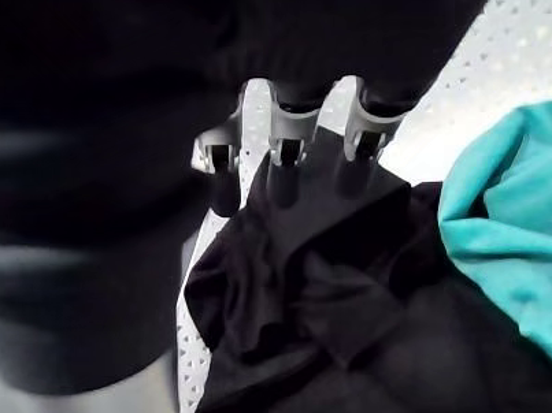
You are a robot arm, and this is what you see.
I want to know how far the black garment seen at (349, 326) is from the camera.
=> Approx. 24.8 cm
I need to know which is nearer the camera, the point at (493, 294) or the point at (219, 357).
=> The point at (493, 294)
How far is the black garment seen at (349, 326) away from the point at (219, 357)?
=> Approx. 9.6 cm
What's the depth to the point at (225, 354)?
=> Approx. 27.7 cm
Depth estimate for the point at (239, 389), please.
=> Approx. 25.4 cm
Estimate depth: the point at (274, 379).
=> Approx. 24.9 cm
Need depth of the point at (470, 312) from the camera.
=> Approx. 23.6 cm
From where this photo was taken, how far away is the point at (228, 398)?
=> Approx. 25.4 cm
